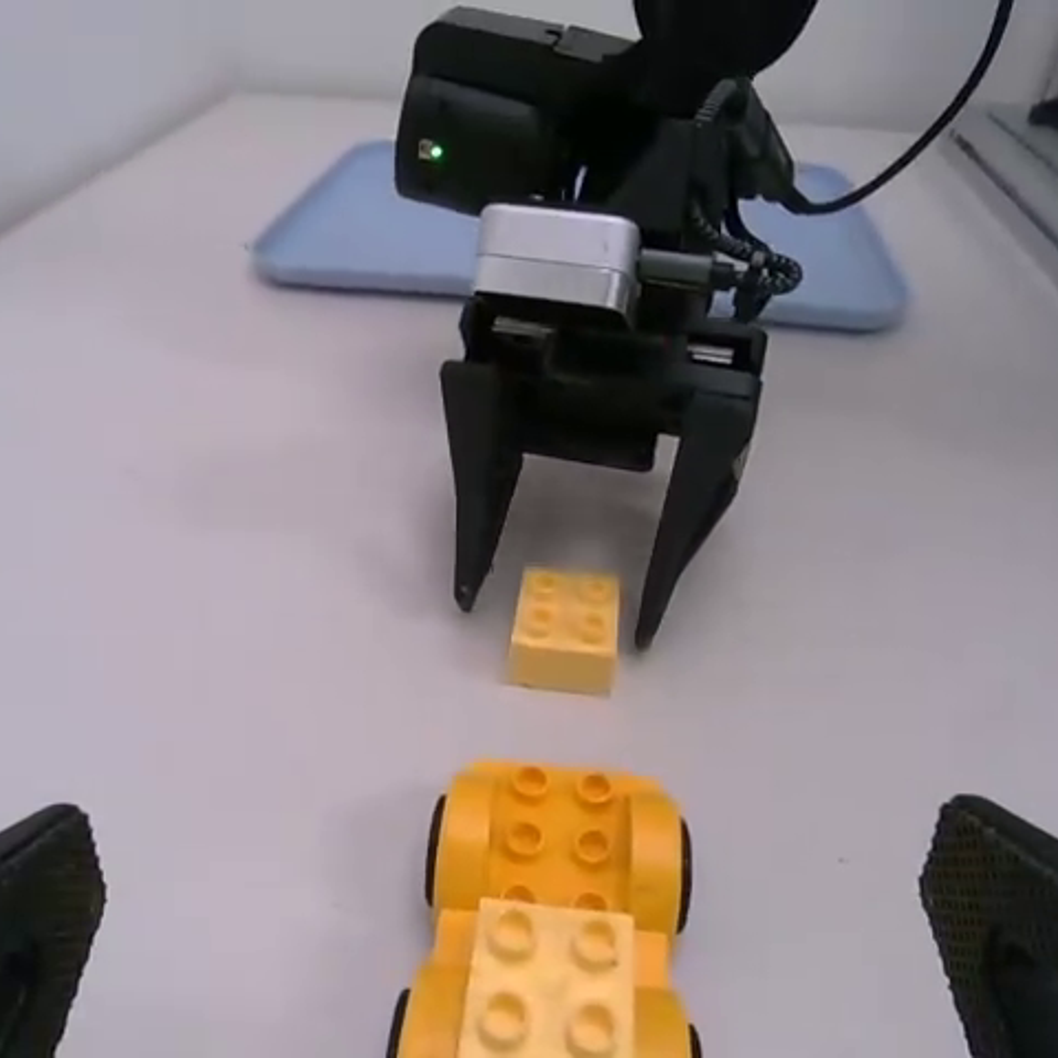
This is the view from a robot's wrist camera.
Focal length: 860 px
Based on the image, is the light yellow block seen at (567, 611) less than 0.5 in across? True or false? -> False
In the displayed image, does the yellow car lie down or up relative to the light yellow block seen at (567, 611)? -> down
